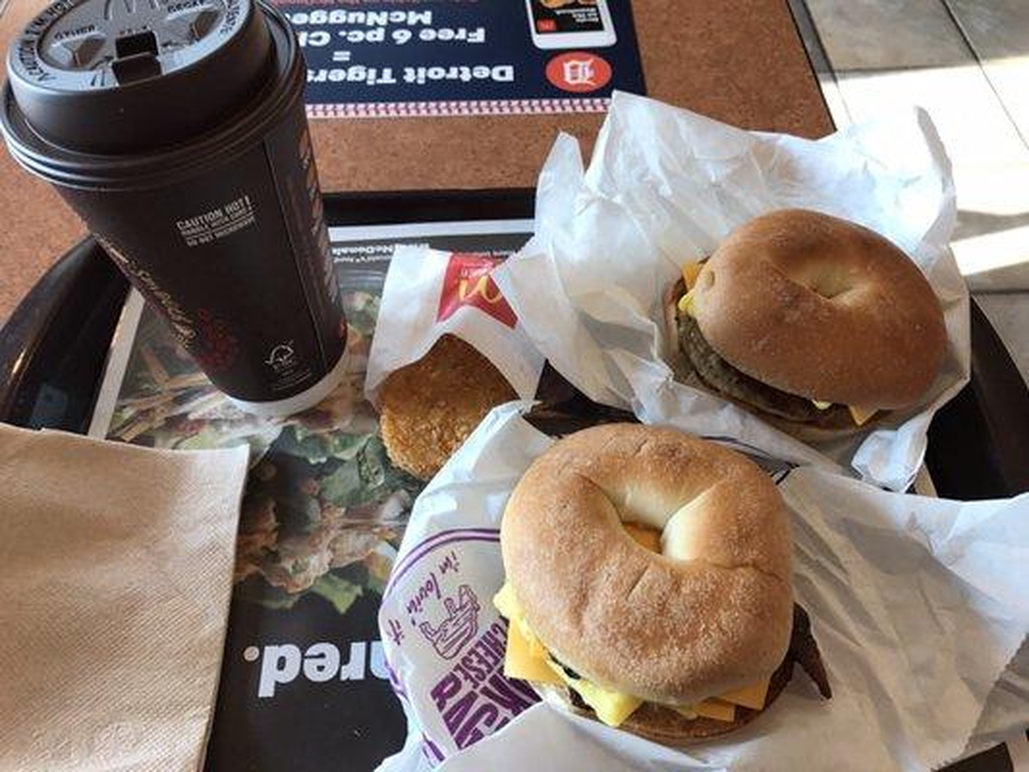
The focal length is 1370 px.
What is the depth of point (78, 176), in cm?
40.7
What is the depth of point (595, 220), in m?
0.560
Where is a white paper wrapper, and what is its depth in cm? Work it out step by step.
Position in the image: (684, 220)
Endpoints: (510, 259), (954, 263)
Size in the image = √((954 − 510)² + (263 − 259)²) = 444 px
Physical size ≈ 18.4 cm
Distance = focal length × physical size / size in the image = 1370 × 18.4 / 444 = 56.8 cm
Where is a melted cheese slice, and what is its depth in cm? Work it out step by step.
Position in the image: (591, 693)
Endpoints: (508, 635), (759, 709)
Size in the image = √((759 − 508)² + (709 − 635)²) = 262 px
Physical size ≈ 8.8 cm
Distance = focal length × physical size / size in the image = 1370 × 8.8 / 262 = 46.0 cm
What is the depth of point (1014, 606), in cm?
46.7
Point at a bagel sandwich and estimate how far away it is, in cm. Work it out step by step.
Position in the image: (653, 583)
Endpoints: (541, 456), (761, 711)
Size in the image = √((761 − 541)² + (711 − 456)²) = 337 px
Physical size ≈ 11.1 cm
Distance = focal length × physical size / size in the image = 1370 × 11.1 / 337 = 45.1 cm
